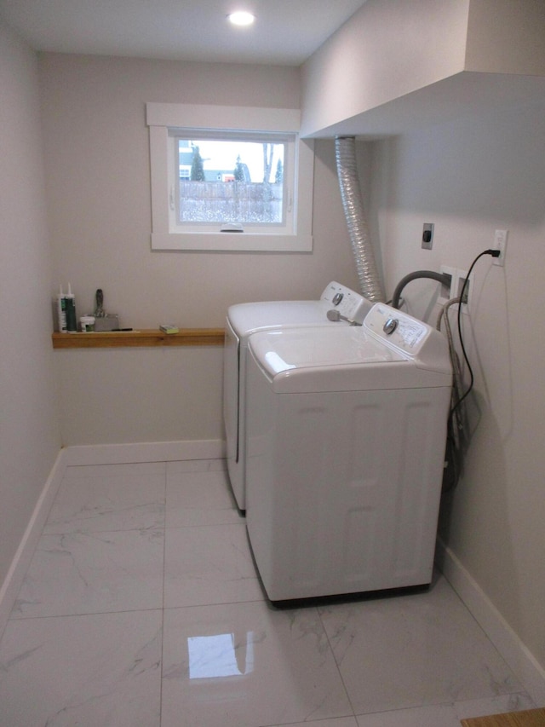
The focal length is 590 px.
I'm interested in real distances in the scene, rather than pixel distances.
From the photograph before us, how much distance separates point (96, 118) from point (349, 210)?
4.37ft

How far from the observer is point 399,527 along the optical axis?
217 cm

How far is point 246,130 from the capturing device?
311 cm

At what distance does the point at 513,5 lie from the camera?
54.7 inches

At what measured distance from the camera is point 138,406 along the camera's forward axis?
3.27 meters

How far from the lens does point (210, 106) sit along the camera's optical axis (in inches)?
119

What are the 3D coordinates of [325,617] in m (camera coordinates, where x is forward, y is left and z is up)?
(2.15, -0.19, -0.92)

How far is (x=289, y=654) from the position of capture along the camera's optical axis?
1976mm

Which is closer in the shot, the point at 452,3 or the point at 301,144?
the point at 452,3

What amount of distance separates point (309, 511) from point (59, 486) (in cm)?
156

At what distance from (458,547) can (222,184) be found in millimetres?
2194

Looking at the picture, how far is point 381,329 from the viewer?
2344 mm

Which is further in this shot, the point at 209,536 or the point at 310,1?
the point at 209,536

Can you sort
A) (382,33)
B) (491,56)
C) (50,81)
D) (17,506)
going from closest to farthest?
(491,56) < (382,33) < (17,506) < (50,81)

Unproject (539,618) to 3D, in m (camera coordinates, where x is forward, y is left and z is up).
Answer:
(1.81, -0.81, -0.77)

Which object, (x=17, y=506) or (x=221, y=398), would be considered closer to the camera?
(x=17, y=506)

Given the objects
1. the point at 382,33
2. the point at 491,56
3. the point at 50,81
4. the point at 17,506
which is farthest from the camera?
the point at 50,81

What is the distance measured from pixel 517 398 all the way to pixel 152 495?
6.05 feet

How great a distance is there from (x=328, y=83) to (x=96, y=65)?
1176 mm

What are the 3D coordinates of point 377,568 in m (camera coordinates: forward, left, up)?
(2.20, -0.39, -0.76)

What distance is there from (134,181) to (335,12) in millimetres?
1349

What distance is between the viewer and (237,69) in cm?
301

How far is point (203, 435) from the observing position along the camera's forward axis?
11.1 feet
